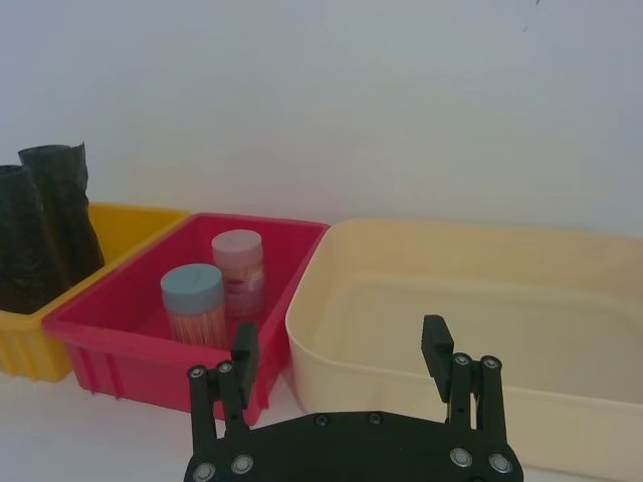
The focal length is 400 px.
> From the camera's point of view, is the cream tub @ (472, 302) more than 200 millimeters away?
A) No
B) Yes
B
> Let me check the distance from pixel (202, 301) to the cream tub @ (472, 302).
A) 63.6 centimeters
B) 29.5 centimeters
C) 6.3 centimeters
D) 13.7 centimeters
B
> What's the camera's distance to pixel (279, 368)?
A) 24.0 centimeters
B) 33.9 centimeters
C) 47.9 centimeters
B
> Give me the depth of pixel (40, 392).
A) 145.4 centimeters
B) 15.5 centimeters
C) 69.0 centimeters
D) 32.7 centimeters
D
